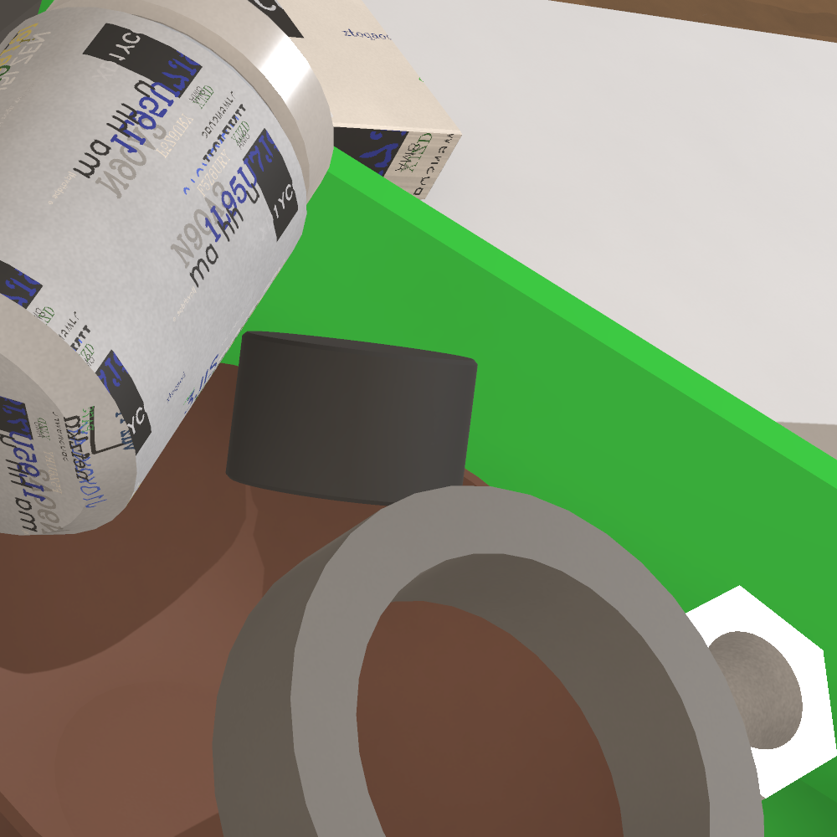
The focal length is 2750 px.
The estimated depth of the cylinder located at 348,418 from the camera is 54.1 centimetres.
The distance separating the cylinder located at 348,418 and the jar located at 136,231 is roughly 8.3 centimetres.
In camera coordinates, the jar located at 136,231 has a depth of 47.3 centimetres.
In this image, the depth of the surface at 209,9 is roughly 50.5 centimetres.
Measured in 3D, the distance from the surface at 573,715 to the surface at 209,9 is 17.0 centimetres.
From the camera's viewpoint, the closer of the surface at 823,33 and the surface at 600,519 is the surface at 600,519.
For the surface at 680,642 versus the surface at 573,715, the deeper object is the surface at 573,715.
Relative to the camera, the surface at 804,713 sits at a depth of 54.3 centimetres.
